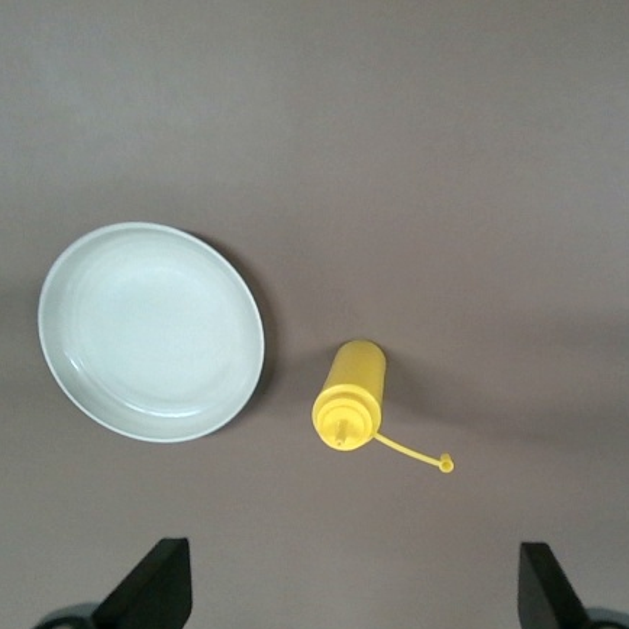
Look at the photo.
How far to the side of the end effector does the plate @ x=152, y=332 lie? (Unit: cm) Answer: Should be 20.7 cm left.
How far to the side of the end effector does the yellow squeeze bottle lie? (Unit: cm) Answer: Should be 1.8 cm left.
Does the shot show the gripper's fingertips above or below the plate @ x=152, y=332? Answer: The gripper's fingertips appear below the plate @ x=152, y=332 in the shot.
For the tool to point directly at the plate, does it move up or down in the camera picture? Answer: The gripper should go up.
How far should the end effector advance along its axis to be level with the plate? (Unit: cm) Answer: About 35.2 cm along the axis.
